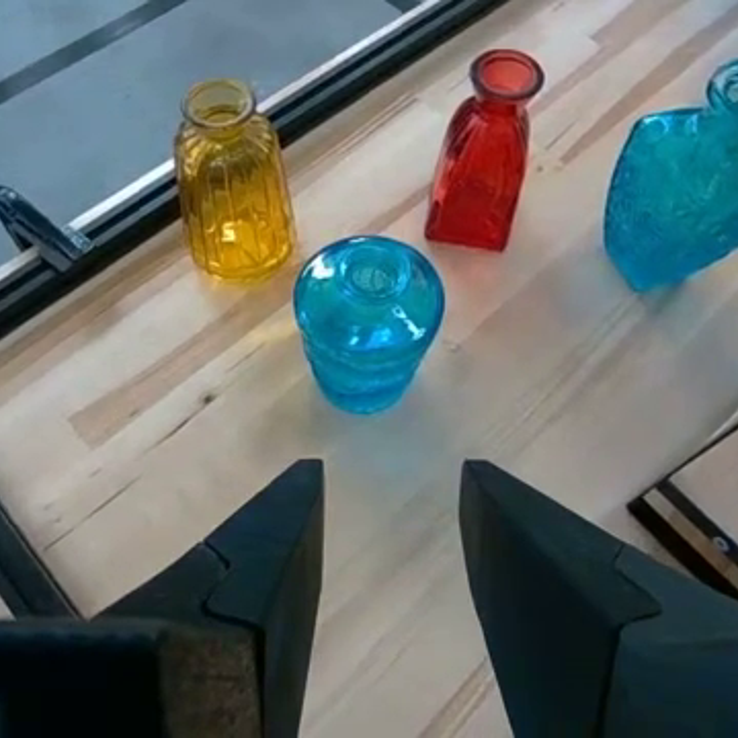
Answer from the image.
### Longest side of the slim red vase near (484, 150) — how long? Tell me briefly.
It comes to about 11.3 centimetres.

### Quick check: width of the yellow vase near (238, 224)? Tell me briefly.
Something like 5.5 centimetres.

### Could you tell me whether the slim red vase near (484, 150) would fit into a gap 7 centimetres wide? True or false?
true

### Compute the depth of the yellow vase near (238, 224) in camera coordinates. Tell me briefly.
Somewhere near 36.3 centimetres.

